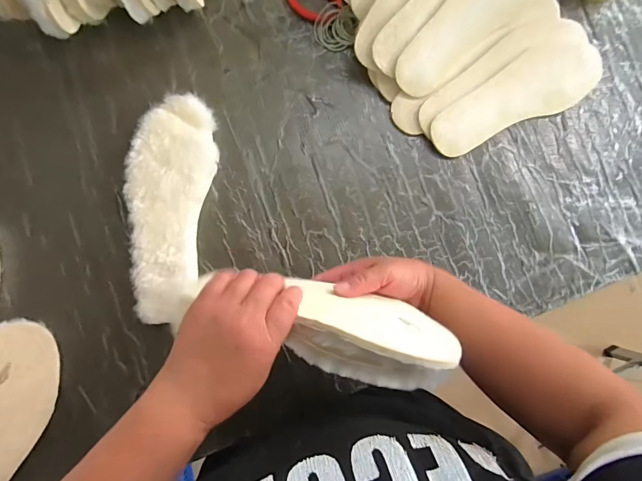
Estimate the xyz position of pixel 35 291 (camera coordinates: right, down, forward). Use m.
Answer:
(-0.340, 0.061, 0.478)

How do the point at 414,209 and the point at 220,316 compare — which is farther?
the point at 414,209

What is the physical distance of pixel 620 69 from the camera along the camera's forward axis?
0.525 m

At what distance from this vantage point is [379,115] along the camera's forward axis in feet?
1.684

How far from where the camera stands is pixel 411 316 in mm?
365

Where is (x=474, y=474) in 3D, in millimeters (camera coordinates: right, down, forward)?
(88, 133, 216)

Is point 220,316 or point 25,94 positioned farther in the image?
point 25,94

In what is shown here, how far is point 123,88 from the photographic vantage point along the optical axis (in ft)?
1.657

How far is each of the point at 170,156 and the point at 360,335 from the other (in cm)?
32.5

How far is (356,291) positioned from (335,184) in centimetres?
18.3

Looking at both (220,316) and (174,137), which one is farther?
(174,137)

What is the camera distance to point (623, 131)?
51.6 cm

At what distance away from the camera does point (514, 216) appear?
50.5 centimetres

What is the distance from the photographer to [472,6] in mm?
478

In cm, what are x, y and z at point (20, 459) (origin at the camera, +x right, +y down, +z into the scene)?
(-32.6, 23.8, 44.2)

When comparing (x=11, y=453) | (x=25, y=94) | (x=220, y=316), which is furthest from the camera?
(x=25, y=94)

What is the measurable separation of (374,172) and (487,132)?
16.6cm

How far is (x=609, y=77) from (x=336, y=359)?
559 millimetres

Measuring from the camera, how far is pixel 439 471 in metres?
0.221

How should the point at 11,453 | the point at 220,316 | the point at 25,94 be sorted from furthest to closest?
1. the point at 25,94
2. the point at 11,453
3. the point at 220,316

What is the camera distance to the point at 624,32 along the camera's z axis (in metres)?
0.528

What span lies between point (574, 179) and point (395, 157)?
25.3 cm

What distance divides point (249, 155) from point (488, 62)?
347 millimetres
